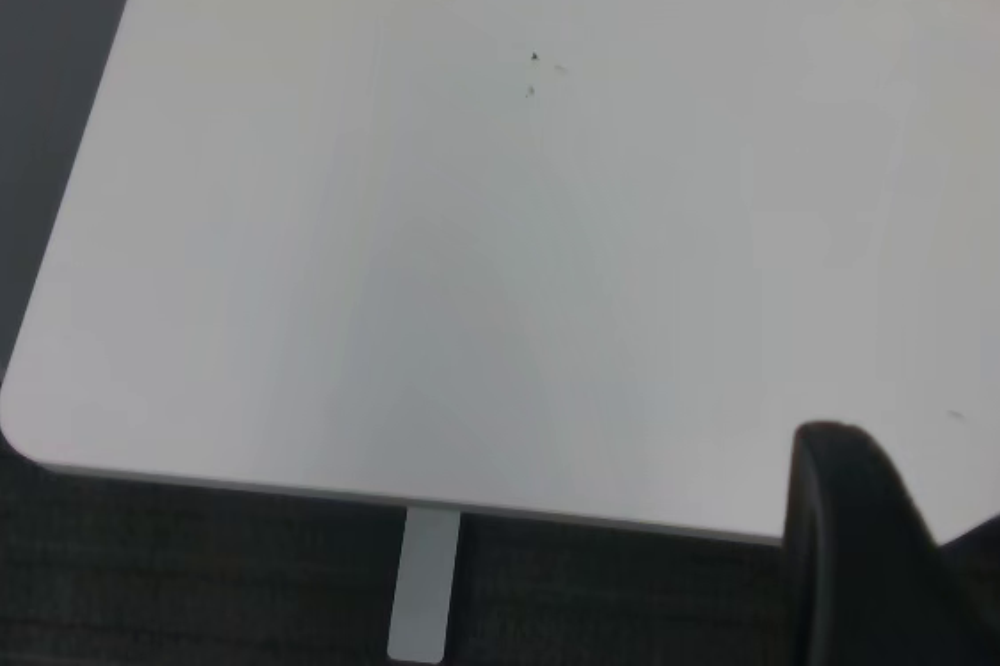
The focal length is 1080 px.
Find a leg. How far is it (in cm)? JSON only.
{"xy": [416, 638], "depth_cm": 121.9}
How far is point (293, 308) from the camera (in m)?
0.51
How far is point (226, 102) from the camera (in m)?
0.55
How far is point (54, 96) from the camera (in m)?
1.03
